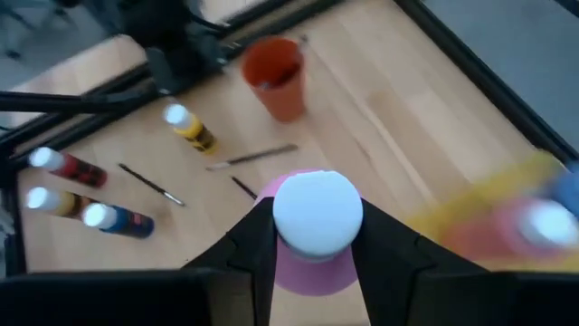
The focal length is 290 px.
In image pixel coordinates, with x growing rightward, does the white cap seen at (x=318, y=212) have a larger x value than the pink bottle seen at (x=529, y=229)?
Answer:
No.
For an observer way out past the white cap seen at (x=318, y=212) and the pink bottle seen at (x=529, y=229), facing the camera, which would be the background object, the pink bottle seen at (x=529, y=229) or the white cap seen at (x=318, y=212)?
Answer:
The white cap.
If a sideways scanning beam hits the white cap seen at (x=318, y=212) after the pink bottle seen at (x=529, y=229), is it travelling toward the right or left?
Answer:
Left.
